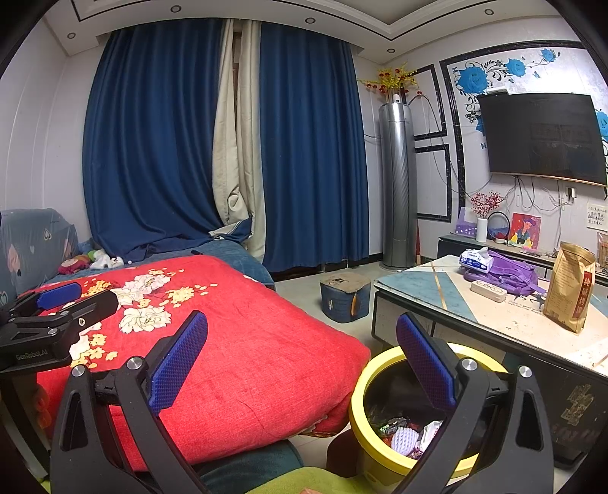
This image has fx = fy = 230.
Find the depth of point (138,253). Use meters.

1.290m

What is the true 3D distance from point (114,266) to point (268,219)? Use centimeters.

135.3cm

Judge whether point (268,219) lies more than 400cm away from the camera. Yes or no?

no

